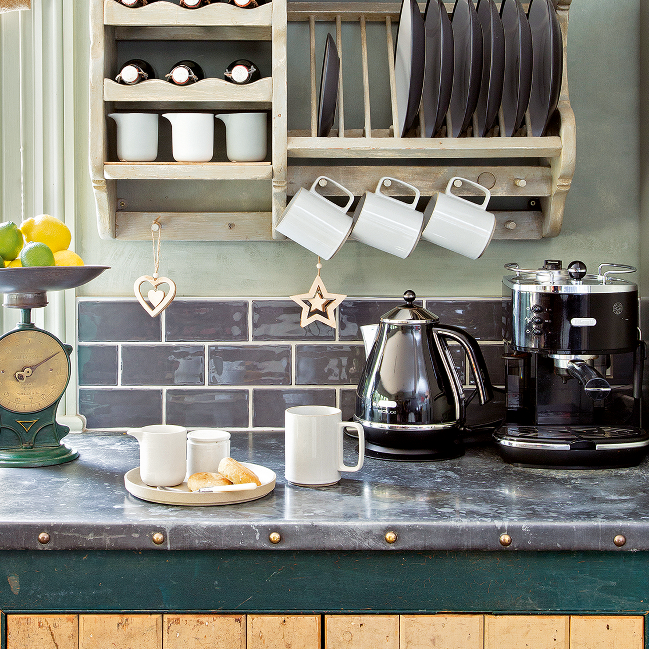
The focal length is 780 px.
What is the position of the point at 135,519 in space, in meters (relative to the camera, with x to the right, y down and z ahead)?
(-0.29, 0.30, 1.17)

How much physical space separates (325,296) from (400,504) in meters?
0.58

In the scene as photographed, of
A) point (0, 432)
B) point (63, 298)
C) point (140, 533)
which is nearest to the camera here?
point (140, 533)

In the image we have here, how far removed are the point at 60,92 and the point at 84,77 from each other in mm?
65

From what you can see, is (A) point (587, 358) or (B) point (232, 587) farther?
(A) point (587, 358)

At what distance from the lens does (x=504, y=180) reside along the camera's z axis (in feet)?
5.48

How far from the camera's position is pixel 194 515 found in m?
1.19

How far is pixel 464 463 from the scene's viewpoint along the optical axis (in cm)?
151

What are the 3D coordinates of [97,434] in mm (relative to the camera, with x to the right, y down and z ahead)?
(-517, 250, 1756)

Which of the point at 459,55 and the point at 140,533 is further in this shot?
the point at 459,55

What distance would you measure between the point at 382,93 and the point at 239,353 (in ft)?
2.21

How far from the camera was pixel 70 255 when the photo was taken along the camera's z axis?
1542mm

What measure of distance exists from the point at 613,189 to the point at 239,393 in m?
0.97

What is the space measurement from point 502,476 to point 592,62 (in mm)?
971

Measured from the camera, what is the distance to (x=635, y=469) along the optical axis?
1.49 meters

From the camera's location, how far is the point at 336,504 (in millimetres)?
1249

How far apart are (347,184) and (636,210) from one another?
2.20 ft

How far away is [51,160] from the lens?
1.77m

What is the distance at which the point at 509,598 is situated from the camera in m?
1.18

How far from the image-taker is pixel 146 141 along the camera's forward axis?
1.60 meters

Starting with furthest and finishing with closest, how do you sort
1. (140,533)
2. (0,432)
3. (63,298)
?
1. (63,298)
2. (0,432)
3. (140,533)

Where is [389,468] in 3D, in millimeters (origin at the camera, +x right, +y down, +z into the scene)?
(122, 271, 1467)

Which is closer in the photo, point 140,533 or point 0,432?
point 140,533
